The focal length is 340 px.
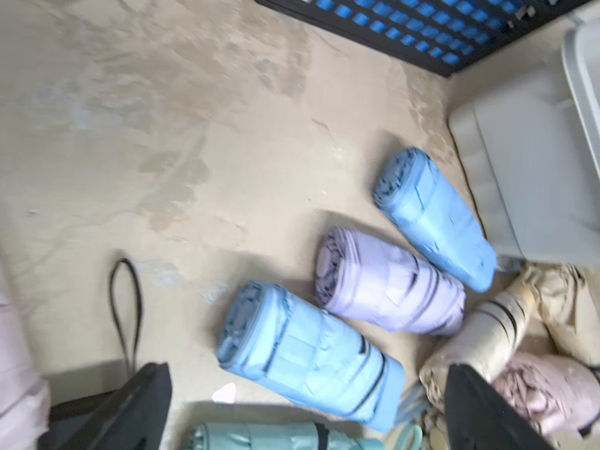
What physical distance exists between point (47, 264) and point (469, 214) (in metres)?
0.348

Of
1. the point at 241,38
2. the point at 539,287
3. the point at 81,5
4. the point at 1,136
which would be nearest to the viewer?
the point at 1,136

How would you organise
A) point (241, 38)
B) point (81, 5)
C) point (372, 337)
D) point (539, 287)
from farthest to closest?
point (539, 287)
point (372, 337)
point (241, 38)
point (81, 5)

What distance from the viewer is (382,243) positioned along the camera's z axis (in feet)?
0.966

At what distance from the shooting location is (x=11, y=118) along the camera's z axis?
0.678 feet

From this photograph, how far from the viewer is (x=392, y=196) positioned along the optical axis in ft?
1.007

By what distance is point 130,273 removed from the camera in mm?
231

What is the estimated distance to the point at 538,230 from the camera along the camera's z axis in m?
0.334

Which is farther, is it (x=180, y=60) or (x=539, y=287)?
(x=539, y=287)

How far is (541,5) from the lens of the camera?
0.275 meters

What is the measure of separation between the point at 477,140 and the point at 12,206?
40.3 cm

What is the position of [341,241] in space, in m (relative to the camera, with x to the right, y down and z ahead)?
(0.033, 0.011, 0.274)

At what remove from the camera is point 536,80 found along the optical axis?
0.280 metres

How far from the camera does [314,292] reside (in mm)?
294

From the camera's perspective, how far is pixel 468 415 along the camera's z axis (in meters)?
0.096

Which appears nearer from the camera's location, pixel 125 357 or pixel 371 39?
pixel 125 357

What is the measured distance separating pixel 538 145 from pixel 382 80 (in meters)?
0.161

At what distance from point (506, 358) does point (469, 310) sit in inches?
2.63

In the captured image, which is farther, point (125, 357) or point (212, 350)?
point (212, 350)

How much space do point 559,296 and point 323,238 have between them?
0.289 meters

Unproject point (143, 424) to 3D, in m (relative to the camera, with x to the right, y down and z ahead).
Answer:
(-0.035, 0.041, 0.082)

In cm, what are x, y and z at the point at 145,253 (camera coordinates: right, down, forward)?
(-10.4, 1.7, 23.6)
